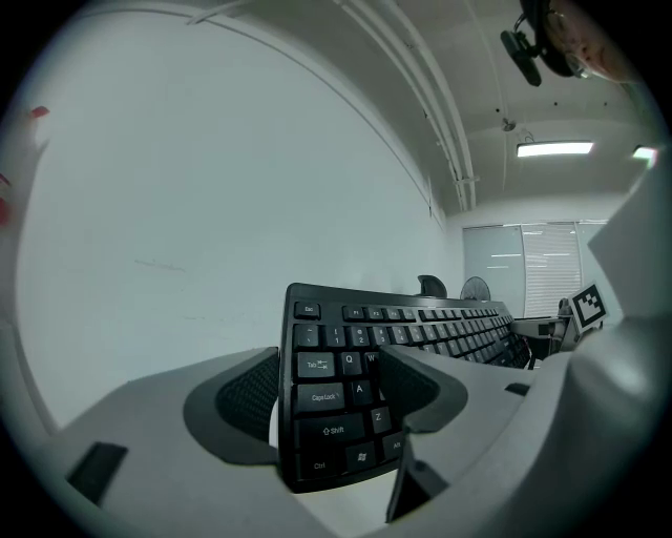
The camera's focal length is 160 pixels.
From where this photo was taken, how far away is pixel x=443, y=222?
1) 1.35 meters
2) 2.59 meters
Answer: 2)
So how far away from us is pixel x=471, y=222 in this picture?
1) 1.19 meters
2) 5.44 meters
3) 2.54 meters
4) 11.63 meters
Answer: 3)
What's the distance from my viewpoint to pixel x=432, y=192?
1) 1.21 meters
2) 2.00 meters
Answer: 2)
